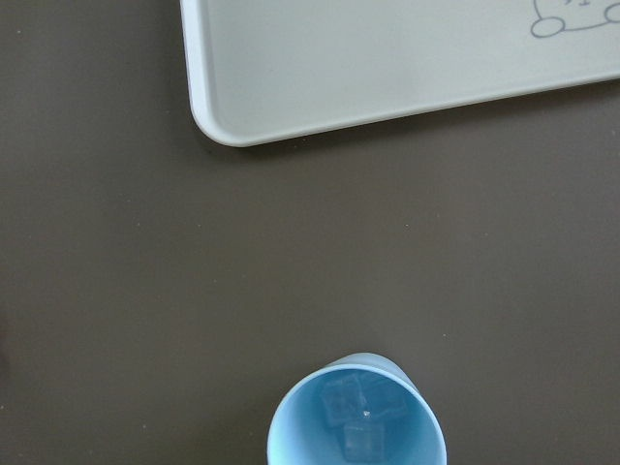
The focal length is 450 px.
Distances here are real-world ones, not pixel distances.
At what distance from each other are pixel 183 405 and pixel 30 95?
25.4cm

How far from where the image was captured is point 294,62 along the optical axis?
296 millimetres

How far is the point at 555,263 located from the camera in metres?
0.258

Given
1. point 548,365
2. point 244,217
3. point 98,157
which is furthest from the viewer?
point 98,157

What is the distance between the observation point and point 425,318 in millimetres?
269

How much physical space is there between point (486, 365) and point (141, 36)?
318 mm

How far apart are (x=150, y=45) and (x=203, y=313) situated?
0.194 m

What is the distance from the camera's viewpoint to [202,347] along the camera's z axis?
0.964ft

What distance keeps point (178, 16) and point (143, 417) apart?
0.277 m

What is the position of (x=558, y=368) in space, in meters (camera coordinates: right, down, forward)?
(0.140, 0.078, 0.253)

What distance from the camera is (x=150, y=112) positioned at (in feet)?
1.034

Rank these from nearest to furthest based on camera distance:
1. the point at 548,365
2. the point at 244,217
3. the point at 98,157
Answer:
the point at 548,365
the point at 244,217
the point at 98,157

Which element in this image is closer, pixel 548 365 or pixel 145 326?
pixel 548 365

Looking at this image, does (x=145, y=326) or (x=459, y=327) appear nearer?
(x=459, y=327)

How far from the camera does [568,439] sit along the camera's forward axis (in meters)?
0.249

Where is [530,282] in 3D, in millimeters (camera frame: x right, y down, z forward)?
(127, 30, 259)

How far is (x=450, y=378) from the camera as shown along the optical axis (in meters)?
0.263

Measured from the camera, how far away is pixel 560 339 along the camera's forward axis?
254 millimetres

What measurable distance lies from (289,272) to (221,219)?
58 mm

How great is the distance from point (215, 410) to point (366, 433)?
97mm

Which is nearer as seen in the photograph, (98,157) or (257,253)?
(257,253)

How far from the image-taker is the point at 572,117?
0.860ft

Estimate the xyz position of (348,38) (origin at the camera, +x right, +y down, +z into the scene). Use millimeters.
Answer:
(24, -125, 291)
